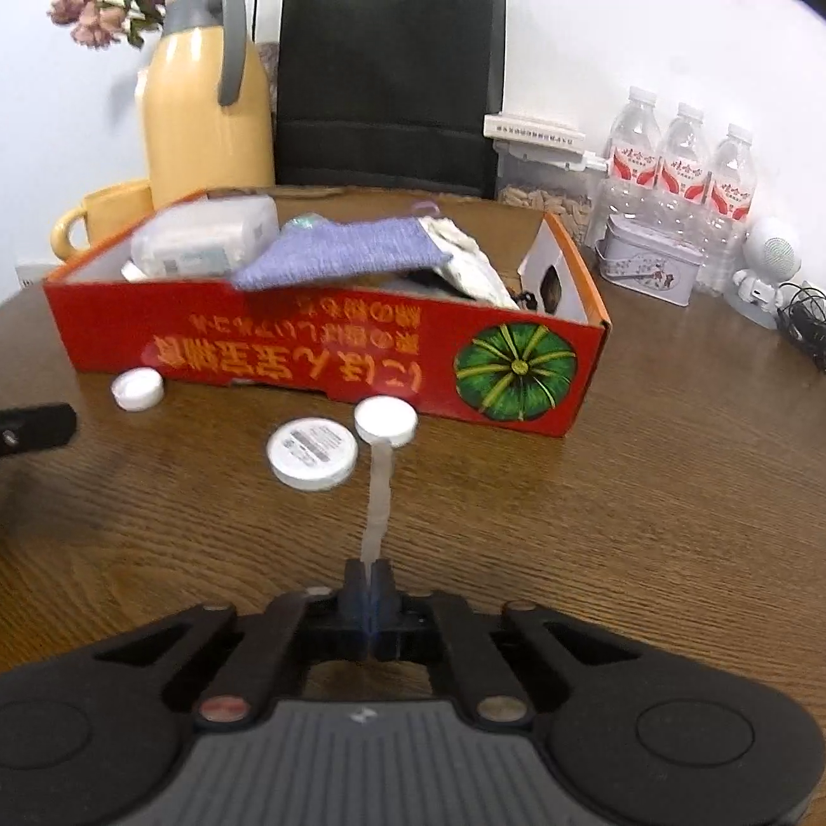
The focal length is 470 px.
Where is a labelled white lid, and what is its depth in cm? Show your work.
Pixel: (311, 453)
Edge pixels: (266, 454), (358, 454)
Size in the image = 358 - 266 = 92 px
True size ≈ 4.2 cm
Depth = focal length × true size / size in the image = 470 × 4.2 / 92 = 21.5 cm
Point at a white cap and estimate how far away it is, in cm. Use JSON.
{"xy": [138, 389], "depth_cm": 25.1}
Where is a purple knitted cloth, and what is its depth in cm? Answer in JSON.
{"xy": [346, 251], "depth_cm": 21.0}
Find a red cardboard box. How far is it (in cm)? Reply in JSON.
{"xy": [302, 356], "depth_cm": 23.8}
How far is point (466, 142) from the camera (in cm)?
40.1
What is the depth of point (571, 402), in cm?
22.2
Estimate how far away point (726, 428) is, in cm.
25.6
